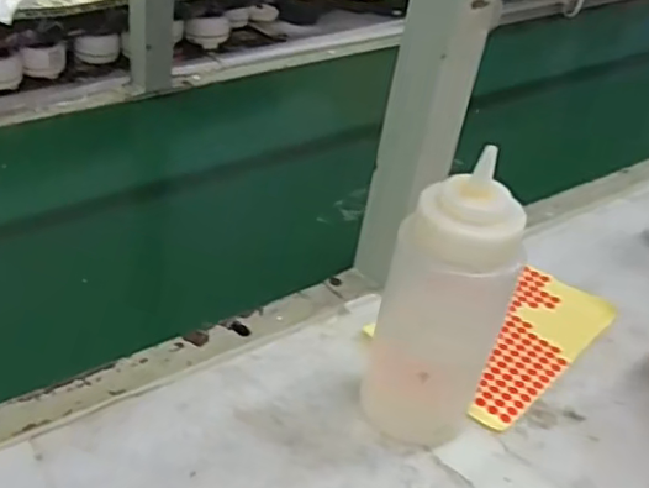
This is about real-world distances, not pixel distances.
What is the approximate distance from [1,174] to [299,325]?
51.3 centimetres

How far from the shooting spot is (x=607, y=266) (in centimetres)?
68.4

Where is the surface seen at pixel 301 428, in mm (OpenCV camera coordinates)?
(-19, 119, 467)

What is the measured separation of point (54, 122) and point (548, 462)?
666mm

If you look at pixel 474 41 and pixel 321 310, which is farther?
pixel 321 310

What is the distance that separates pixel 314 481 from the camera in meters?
0.43

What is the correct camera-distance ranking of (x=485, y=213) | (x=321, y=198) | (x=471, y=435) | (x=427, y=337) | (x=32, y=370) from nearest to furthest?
(x=485, y=213), (x=427, y=337), (x=471, y=435), (x=32, y=370), (x=321, y=198)

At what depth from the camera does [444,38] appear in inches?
19.28

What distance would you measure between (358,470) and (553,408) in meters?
0.15

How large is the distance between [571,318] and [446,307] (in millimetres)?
218

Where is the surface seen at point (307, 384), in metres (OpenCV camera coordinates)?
(-0.016, 0.097, 0.499)

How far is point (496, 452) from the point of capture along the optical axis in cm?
48.0

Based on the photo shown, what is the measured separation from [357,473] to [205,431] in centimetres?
9.7

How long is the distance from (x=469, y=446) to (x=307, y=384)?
4.28 inches

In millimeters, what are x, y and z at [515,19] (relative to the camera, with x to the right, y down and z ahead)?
(352, -437, 1447)

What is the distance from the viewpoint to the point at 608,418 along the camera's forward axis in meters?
0.53

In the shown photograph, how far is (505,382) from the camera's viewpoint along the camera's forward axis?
21.10 inches

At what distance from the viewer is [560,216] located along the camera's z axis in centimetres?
74.6

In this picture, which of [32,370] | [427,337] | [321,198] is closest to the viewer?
[427,337]

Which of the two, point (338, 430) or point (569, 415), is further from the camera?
point (569, 415)

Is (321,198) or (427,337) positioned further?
(321,198)

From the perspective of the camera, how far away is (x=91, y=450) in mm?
421

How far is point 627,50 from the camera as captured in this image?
5.693ft
